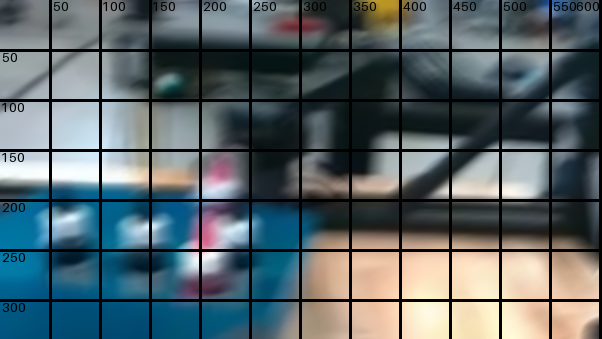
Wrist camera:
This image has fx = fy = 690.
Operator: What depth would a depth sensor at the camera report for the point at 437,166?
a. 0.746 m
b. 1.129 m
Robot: a
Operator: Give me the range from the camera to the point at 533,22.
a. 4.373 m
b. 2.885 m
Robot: a
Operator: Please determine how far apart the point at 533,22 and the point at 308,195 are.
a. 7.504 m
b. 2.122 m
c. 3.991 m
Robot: c
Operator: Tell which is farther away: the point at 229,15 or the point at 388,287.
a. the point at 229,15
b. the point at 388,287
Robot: a
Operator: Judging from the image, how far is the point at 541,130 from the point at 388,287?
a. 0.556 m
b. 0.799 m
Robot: a
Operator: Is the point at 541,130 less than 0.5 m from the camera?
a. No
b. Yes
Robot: a
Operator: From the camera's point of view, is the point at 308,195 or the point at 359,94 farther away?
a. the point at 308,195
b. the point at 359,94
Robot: b
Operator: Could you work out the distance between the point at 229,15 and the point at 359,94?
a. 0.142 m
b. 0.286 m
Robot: b
